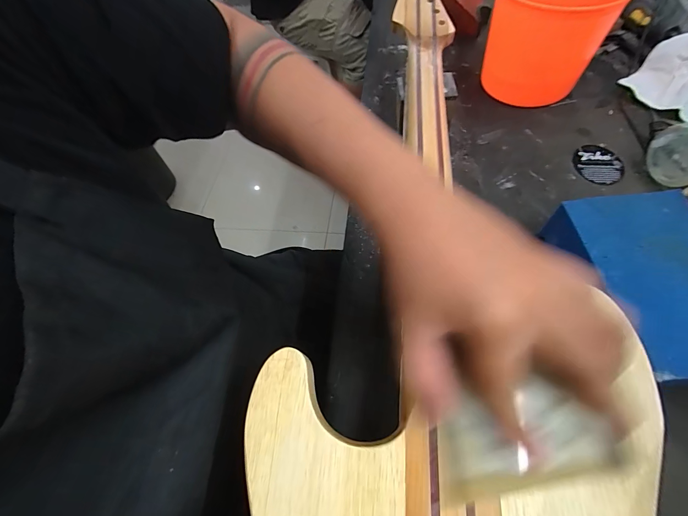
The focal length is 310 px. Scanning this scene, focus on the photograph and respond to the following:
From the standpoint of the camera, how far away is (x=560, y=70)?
388 mm

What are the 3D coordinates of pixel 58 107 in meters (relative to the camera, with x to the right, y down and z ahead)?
(-0.161, -0.085, 0.175)

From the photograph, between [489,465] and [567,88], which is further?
[567,88]

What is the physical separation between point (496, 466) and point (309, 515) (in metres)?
0.119

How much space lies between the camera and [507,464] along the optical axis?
0.192m

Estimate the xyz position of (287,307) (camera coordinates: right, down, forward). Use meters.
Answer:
(-0.084, 0.074, 0.458)

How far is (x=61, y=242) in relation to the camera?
16.5 centimetres

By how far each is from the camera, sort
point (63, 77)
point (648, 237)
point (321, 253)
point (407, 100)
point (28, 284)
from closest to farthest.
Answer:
point (28, 284) < point (63, 77) < point (648, 237) < point (407, 100) < point (321, 253)

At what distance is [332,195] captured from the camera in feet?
4.057

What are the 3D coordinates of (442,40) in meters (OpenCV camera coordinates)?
(0.129, -0.285, 0.408)

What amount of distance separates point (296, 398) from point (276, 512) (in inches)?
2.54

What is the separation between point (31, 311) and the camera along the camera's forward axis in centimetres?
13.4

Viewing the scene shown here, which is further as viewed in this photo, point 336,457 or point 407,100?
point 407,100

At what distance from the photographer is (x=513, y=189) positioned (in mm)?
376

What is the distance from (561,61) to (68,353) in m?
0.532

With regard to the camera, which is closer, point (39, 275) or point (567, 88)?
point (39, 275)

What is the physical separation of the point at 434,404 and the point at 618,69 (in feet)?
1.890

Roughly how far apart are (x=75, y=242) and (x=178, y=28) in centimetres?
17.2

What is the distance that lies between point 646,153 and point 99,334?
1.806 feet

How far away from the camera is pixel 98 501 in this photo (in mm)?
179

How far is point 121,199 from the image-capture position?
21.1 cm

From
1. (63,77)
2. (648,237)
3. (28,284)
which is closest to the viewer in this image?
(28,284)

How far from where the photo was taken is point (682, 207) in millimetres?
277
